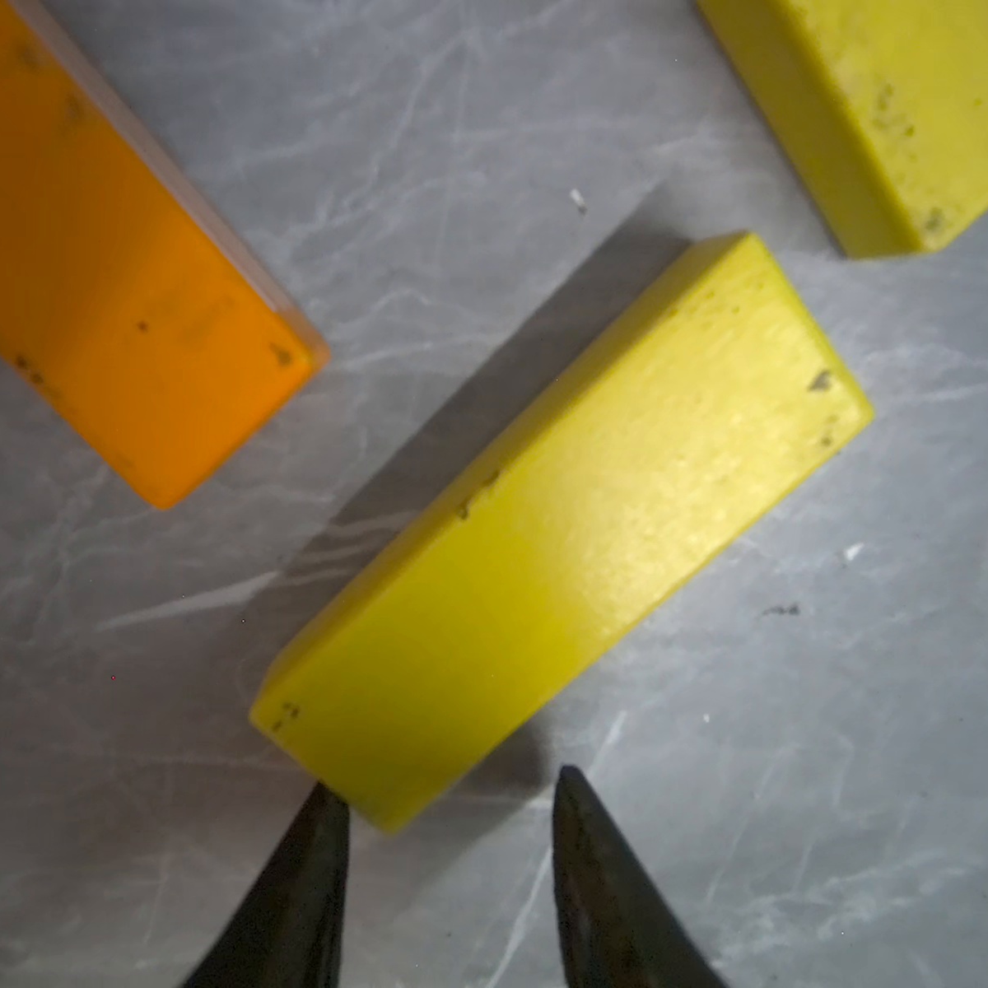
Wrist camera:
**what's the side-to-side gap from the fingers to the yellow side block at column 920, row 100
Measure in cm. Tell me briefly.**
Probably 5.2 cm to the right.

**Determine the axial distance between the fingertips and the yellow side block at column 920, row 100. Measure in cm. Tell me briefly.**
About 1.1 cm, forward only.

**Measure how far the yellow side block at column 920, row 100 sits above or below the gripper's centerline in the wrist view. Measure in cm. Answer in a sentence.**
Go 9.6 cm up.

